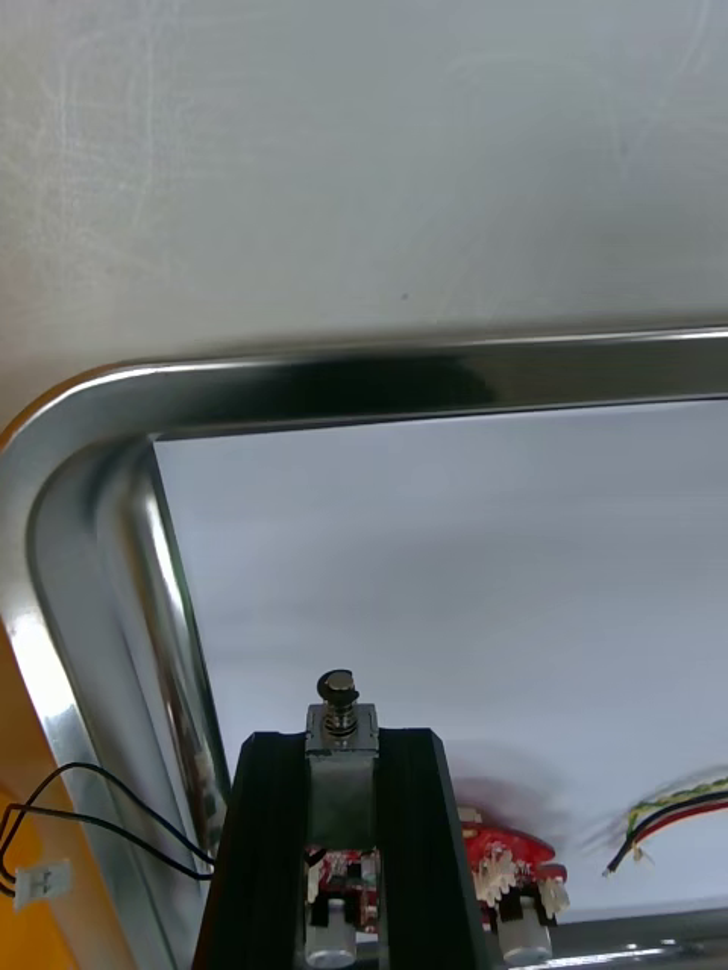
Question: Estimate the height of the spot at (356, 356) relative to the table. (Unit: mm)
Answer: It's 29 mm up.

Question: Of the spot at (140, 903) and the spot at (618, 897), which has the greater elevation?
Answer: It's the spot at (140, 903).

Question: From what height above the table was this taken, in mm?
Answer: The camera is at 124 mm.

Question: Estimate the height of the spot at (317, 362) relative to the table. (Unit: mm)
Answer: Its height is 29 mm.

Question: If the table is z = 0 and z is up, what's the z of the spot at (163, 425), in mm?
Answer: It's 28 mm up.

